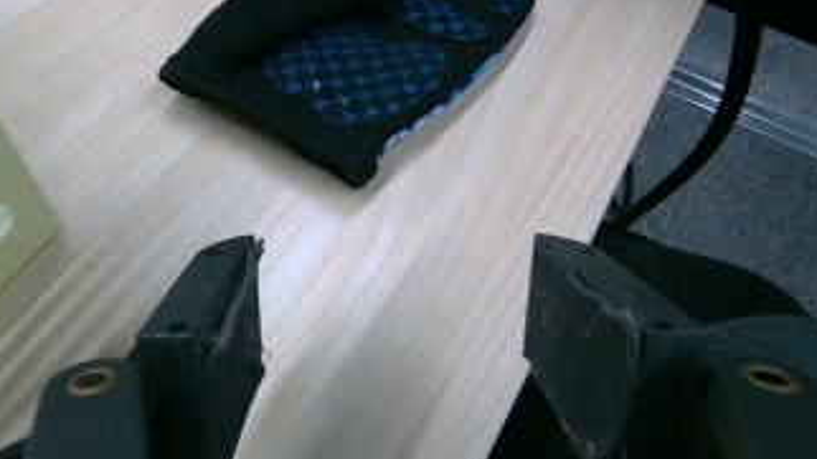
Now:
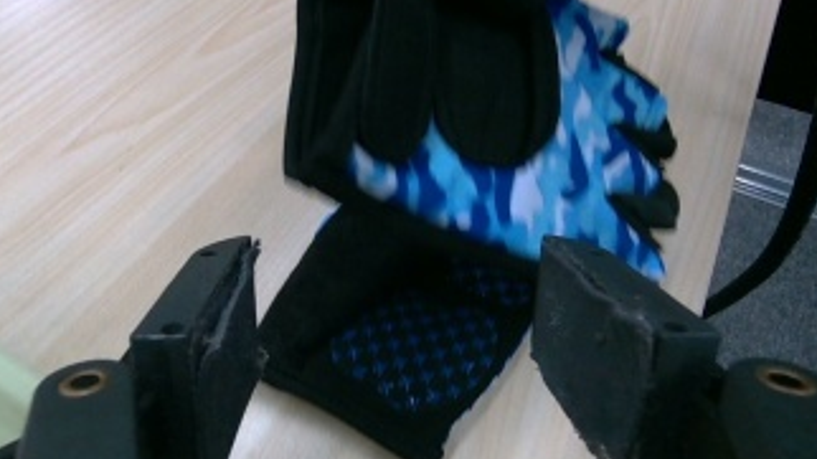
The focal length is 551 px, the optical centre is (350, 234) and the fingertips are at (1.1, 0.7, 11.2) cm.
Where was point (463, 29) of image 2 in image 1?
out of view
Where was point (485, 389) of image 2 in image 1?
[428, 113]
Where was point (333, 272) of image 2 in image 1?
out of view
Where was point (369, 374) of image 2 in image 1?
[303, 90]
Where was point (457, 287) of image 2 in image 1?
[408, 24]
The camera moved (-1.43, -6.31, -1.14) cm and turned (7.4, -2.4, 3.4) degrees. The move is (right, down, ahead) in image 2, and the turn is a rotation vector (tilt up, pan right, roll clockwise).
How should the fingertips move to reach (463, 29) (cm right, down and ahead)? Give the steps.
Same point in image 1: out of view, so can't triangulate
Estimated depth: about 13.9 cm
Right of the camera = (x - centre x) * depth / focal length = (463 - 350) * 13.9 / 551 = 2.9 cm
Down from the camera = (y - centre y) * depth / focal length = (29 - 234) * 13.9 / 551 = -5.2 cm
Offset = (right, down, depth) - fingertips = (2.9, -5.2, 13.9) - (1.1, 0.7, 11.2) = (1.8, -5.9, 2.7) cm
Is that point where the fingertips would close? no
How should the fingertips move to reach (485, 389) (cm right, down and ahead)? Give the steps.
Same point in image 1: (428, 113)
Lens distortion: small
Without the rotation = (428, 113) rotated by (-7.4, 2.4, -3.4) degrees = (445, 180)
Disparity in y = 180 - 389 = -209 px
Pixels from centre = 180 - 234 = -54 px
Depth = (focal length * move down - pixels from centre * move ahead) / disparity = (551 * (-6.31) - (-54) * (-1.14)) / (-209) = (-3476.81 - 61.56) / (-209) = -3538.37 / (-209) = 16.9 cm
Right of the camera = (x - centre x) * depth / focal length = (485 - 350) * 16.9 / 551 = 4.1 cm
Down from the camera = (y - centre y) * depth / focal length = (389 - 234) * 16.9 / 551 = 4.8 cm
Offset = (right, down, depth) - fingertips = (4.1, 4.8, 16.9) - (1.1, 0.7, 11.2) = (3.0, 4.1, 5.7) cm
Is that point where the fingertips would close? no
